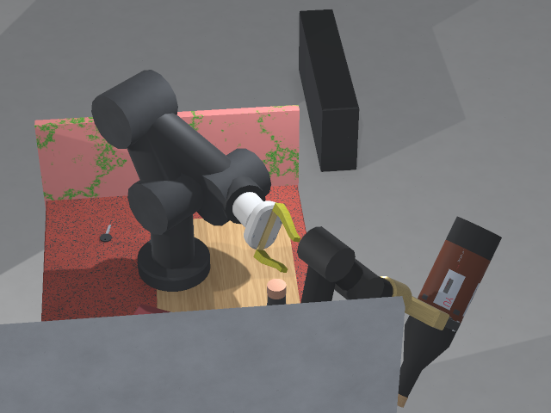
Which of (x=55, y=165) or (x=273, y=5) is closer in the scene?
(x=55, y=165)

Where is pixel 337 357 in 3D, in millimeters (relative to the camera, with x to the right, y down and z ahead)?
(78, 192, 1746)

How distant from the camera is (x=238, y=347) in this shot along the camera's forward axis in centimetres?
171.7

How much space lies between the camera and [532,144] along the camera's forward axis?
441.6 centimetres

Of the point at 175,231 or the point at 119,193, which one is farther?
the point at 119,193

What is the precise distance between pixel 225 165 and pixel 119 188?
45.0cm

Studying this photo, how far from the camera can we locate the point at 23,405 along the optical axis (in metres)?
1.74

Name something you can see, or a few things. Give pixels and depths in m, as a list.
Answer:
- bottle [446,297]: 2.077 m

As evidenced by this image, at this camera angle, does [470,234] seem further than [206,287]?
No

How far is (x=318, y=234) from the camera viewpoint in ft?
6.03

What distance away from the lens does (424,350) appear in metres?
2.09

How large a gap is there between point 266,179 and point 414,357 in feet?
1.88

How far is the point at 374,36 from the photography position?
4934 millimetres

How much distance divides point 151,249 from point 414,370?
68.7 centimetres

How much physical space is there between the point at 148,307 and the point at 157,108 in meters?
0.37

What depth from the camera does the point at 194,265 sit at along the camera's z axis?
2.59 m

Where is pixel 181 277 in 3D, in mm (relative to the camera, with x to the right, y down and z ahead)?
(-176, 133, 2568)

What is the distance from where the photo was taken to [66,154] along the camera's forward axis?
2.82m
